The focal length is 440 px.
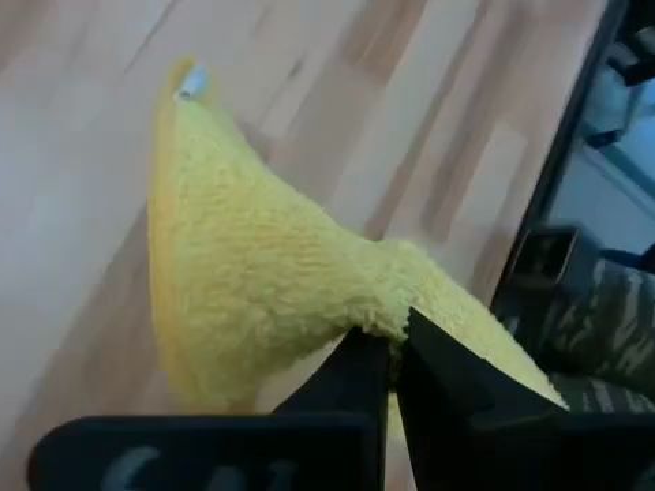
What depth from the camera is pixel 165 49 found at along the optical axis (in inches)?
9.95

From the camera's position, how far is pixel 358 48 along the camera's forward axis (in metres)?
0.29

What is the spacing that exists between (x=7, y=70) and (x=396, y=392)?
0.820ft

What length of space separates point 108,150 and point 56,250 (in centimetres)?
5.8

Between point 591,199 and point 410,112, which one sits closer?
point 410,112

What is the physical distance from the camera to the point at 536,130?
0.34 metres

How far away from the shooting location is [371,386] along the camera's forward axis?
65 millimetres

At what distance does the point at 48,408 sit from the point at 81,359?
2.7cm

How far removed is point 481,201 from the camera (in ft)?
1.05

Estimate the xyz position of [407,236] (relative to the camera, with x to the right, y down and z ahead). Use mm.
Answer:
(54, -6, 298)

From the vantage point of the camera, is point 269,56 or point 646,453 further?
point 269,56

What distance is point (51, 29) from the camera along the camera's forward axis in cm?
23.4

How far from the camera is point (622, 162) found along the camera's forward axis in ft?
4.84

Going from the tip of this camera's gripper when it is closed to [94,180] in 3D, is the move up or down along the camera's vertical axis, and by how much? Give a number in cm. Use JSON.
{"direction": "up", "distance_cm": 5.4}

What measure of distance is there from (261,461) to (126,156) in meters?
0.24

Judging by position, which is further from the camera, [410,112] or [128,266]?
[410,112]

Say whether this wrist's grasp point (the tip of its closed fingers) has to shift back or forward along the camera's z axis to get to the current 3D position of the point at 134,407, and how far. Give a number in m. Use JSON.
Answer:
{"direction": "forward", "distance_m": 0.127}

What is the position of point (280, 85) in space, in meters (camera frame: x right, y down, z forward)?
(-0.029, -0.099, 0.274)

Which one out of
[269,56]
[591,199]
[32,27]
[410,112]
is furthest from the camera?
[591,199]

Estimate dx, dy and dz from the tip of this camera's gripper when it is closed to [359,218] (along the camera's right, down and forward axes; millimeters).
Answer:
(6, -37, 178)

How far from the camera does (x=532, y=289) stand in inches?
11.37

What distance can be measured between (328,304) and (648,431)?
0.210 feet

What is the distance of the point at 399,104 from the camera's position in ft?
0.99

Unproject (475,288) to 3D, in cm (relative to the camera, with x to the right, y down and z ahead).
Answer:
(10.7, 3.1, 31.4)

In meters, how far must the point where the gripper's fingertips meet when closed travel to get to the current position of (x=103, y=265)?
0.18

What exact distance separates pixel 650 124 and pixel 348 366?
192.0 cm

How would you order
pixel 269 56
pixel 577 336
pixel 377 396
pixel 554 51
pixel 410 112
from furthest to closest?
1. pixel 577 336
2. pixel 554 51
3. pixel 410 112
4. pixel 269 56
5. pixel 377 396
